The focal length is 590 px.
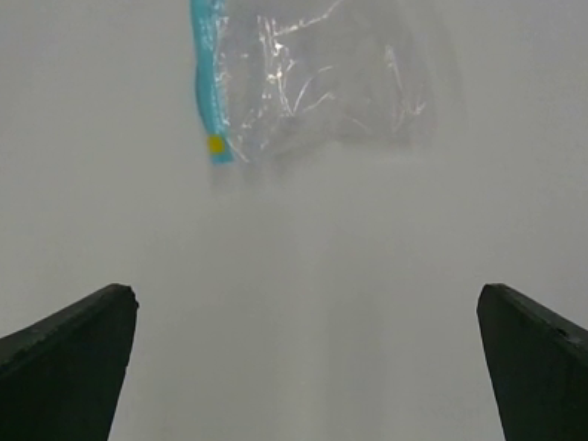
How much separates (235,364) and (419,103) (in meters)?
0.255

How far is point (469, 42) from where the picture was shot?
504 mm

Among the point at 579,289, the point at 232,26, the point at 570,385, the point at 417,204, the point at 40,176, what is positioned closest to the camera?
the point at 570,385

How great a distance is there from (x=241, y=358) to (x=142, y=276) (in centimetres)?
10.2

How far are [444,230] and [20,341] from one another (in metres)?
0.362

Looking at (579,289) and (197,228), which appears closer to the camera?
(579,289)

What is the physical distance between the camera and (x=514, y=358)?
12.3 cm

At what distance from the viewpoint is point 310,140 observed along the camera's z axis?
477mm

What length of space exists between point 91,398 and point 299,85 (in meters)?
0.416

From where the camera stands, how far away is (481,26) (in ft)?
1.679

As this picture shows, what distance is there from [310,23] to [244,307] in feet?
0.906

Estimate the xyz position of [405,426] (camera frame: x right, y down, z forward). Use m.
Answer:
(0.072, 0.132, 0.371)

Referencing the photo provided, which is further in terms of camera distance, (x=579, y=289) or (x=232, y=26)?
(x=232, y=26)

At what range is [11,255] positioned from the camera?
0.468 meters

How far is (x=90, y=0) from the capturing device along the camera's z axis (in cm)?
59.3

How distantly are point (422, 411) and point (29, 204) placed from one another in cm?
34.9

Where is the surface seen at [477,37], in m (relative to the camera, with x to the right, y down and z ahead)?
(0.162, -0.161, 0.506)

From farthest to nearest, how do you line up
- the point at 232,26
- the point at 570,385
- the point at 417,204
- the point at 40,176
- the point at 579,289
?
the point at 232,26, the point at 40,176, the point at 417,204, the point at 579,289, the point at 570,385

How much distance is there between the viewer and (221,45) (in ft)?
1.765

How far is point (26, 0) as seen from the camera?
60.5 cm

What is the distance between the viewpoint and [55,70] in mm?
554

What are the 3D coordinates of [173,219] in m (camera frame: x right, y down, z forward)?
(-0.094, -0.001, 0.462)

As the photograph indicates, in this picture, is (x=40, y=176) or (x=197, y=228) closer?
(x=197, y=228)
